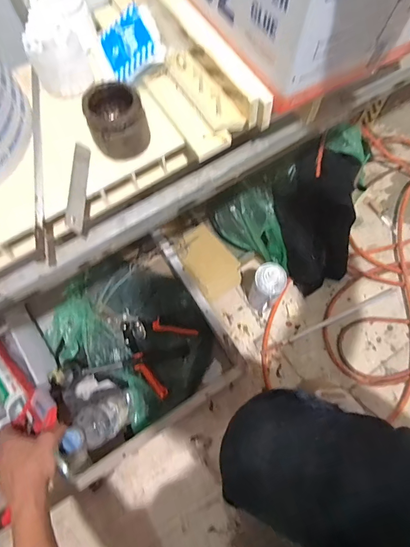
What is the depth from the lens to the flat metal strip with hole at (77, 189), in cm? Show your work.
Edges: (81, 143), (74, 234)
Actual size across the line of sight ≈ 9.3 cm
Apparent size = √((81 − 74)² + (234 − 143)²) = 91 px
Focal length ≈ 340 px
Depth = focal length × actual size ÷ apparent size = 340 × 9.3 ÷ 91 = 34.7 cm
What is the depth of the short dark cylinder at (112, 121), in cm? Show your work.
Edges: (103, 82), (128, 160)
Actual size across the line of sight ≈ 8.0 cm
Apparent size = √((128 − 103)² + (160 − 82)²) = 82 px
Depth = focal length × actual size ÷ apparent size = 340 × 8.0 ÷ 82 = 33.2 cm
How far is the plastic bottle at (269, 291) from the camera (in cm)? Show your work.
Edges: (281, 266), (250, 306)
Actual size across the line of sight ≈ 10.8 cm
Apparent size = √((281 − 250)² + (306 − 266)²) = 51 px
Depth = focal length × actual size ÷ apparent size = 340 × 10.8 ÷ 51 = 72.0 cm
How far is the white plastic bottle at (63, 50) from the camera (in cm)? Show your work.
Edges: (59, 16), (59, 98)
Actual size across the line of sight ≈ 8.7 cm
Apparent size = 98 − 16 = 82 px
Depth = focal length × actual size ÷ apparent size = 340 × 8.7 ÷ 82 = 36.1 cm
